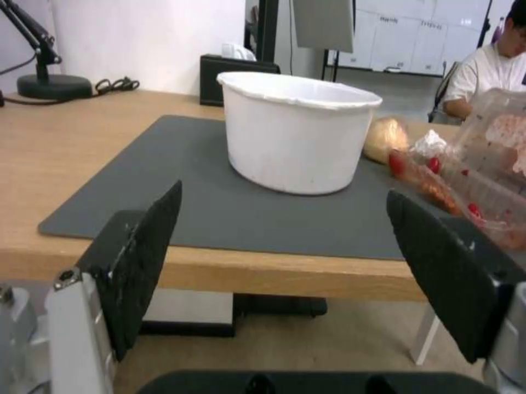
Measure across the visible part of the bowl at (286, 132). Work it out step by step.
Actual span: about 18.0 cm
Edges: (225, 122), (362, 146)
Span in the image = sqrt((362 - 225)^2 + (146 - 122)^2) = 139 px
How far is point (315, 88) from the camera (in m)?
0.479
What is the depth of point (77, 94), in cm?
62.0
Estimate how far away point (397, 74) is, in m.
2.822
